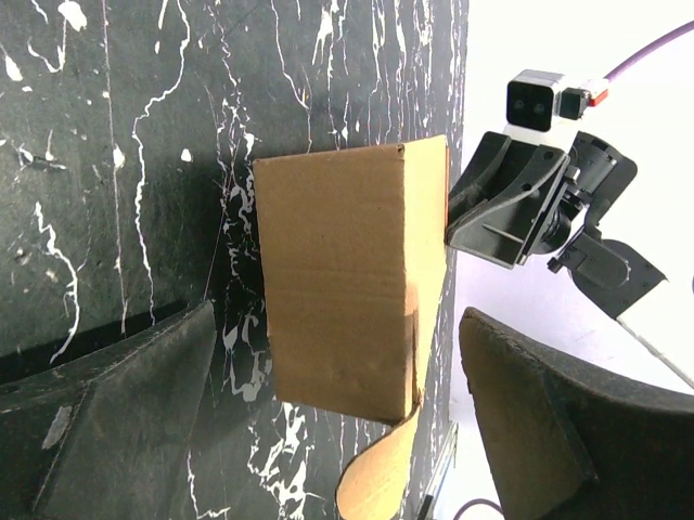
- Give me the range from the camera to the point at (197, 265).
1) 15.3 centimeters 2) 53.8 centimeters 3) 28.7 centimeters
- 1) 15.3 centimeters
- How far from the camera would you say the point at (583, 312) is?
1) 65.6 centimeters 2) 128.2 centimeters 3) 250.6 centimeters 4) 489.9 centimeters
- 1) 65.6 centimeters
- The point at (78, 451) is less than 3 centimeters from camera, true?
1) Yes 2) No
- 2) No
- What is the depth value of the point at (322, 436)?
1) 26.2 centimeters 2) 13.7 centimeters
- 1) 26.2 centimeters
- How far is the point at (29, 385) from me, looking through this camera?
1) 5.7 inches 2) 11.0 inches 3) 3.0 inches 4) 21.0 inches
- 3) 3.0 inches
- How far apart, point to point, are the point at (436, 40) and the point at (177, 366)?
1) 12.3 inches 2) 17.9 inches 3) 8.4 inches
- 2) 17.9 inches
